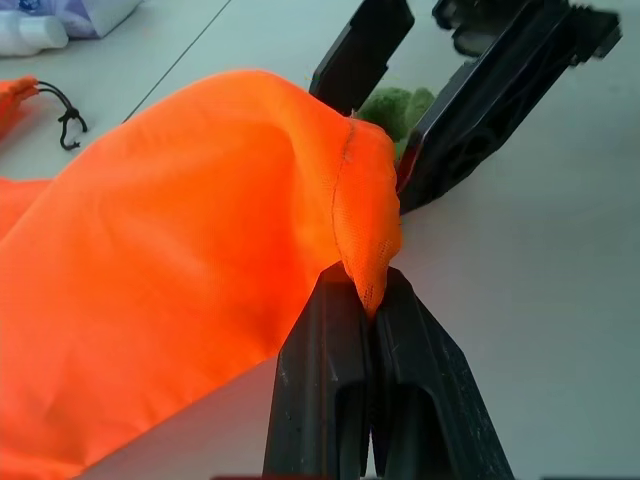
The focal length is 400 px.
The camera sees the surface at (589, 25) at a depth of 10 cm.
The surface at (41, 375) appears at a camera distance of 12 cm.
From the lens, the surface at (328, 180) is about 8 cm away.
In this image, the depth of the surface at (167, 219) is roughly 12 cm.
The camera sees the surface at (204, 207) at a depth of 12 cm.
